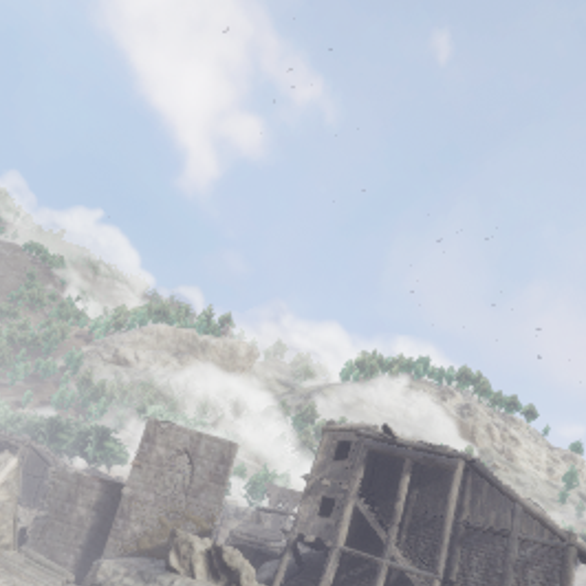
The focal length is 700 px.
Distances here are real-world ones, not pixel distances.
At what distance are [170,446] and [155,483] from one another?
2.54 m

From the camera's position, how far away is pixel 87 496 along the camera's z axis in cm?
4354

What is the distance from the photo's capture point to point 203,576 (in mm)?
28060

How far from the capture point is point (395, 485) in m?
33.6

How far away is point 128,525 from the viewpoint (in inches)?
1647

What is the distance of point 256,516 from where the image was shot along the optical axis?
67.2 meters

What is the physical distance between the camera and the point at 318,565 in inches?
1304

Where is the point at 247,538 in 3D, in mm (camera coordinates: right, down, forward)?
(-4221, 23048, 61719)

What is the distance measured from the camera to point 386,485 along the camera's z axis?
111ft

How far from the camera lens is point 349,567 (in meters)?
32.4

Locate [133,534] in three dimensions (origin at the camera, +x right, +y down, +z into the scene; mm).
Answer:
(-9950, 15318, 41646)

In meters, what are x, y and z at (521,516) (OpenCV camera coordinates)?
(10.27, 10.43, 30.95)

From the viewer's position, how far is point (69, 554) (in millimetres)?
42173
